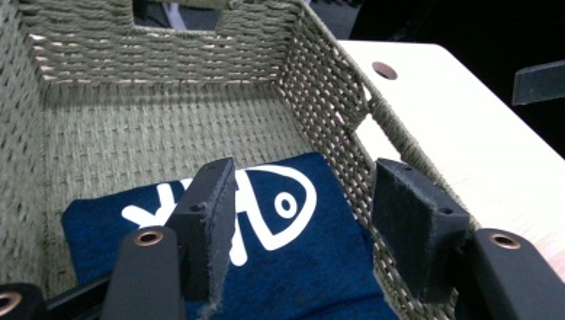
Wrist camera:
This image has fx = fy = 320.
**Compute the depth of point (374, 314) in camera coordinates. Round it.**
0.22 meters

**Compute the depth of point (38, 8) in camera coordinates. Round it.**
0.25 meters

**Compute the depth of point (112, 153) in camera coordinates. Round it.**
0.28 meters

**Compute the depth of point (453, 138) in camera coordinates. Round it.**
0.48 meters

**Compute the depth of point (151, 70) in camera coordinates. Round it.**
0.33 meters

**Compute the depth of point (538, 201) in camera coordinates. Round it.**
0.45 meters

